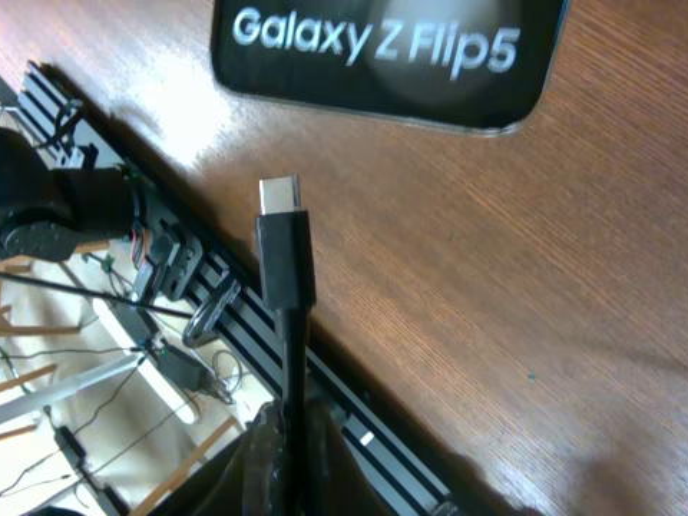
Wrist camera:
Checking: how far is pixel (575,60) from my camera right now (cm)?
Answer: 25.7 centimeters
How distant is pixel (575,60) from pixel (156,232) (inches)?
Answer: 12.6 inches
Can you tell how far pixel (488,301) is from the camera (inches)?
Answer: 11.8 inches
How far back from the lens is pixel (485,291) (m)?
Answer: 0.300 meters
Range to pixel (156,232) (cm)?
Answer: 38.2 centimeters
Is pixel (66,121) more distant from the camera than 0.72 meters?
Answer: no
